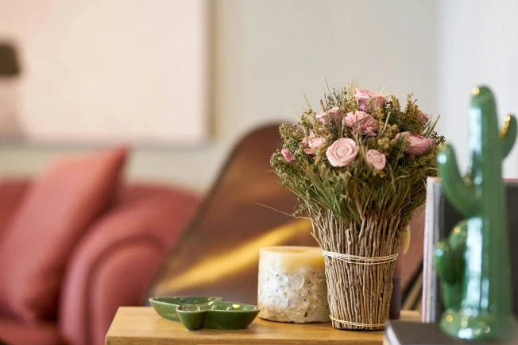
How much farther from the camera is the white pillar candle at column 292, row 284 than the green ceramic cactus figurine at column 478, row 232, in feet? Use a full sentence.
The front-to-back separation from the green ceramic cactus figurine at column 478, row 232 back to the white pillar candle at column 292, row 284 is 1 foot.
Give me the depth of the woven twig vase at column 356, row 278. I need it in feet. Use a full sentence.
The woven twig vase at column 356, row 278 sits 4 feet from the camera.
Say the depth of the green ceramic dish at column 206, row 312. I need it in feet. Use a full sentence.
In this image, the depth of the green ceramic dish at column 206, row 312 is roughly 4 feet.
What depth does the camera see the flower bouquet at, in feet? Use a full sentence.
The camera sees the flower bouquet at a depth of 4 feet.
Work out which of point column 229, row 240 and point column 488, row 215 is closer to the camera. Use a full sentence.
Between point column 488, row 215 and point column 229, row 240, the nearer to the camera turns out to be point column 488, row 215.
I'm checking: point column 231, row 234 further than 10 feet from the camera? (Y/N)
N.
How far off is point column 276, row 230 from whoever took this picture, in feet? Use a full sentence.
The range from the camera to point column 276, row 230 is 6 feet.
